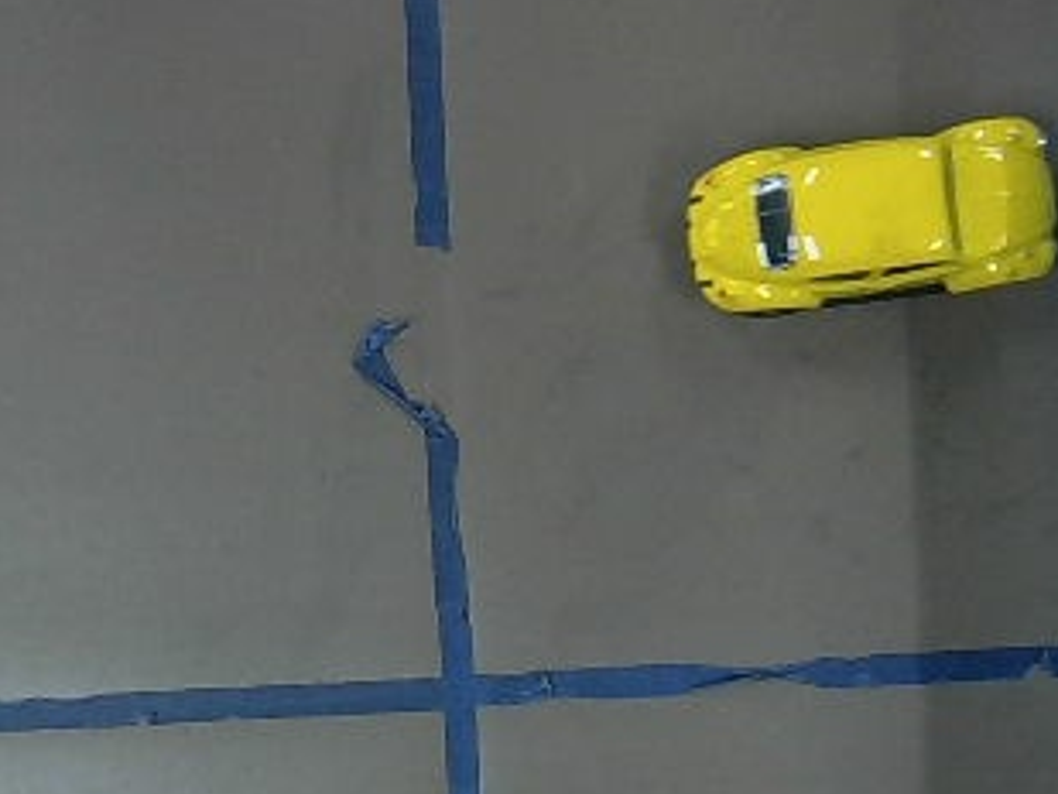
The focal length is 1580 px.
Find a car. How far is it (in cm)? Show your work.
Pixel: (796, 231)
Endpoints: (688, 243), (1051, 194)
Apparent span = √((1051 - 688)² + (243 - 194)²) = 366 px
Physical span ≈ 10.3 cm
Distance = focal length × physical span / apparent span = 1580 × 10.3 / 366 = 44.5 cm
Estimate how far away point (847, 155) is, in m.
0.460
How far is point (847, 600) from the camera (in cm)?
48.6
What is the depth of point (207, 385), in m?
0.480
